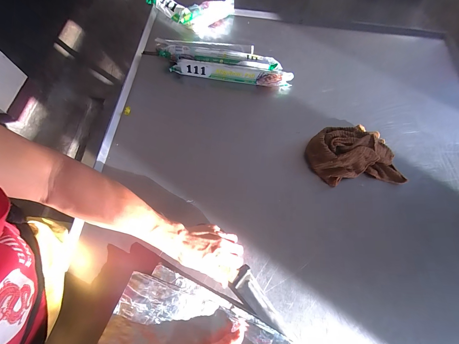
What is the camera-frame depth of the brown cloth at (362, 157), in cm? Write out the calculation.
Edges: (304, 157), (393, 153)
True span across the line of sight: about 23.2 cm
Span in pixels = sqrt((393 - 304)^2 + (157 - 153)^2) = 89 px
Focal length: about 210 px
Distance = focal length * true span / span in pixels = 210 * 23.2 / 89 = 54.7 cm
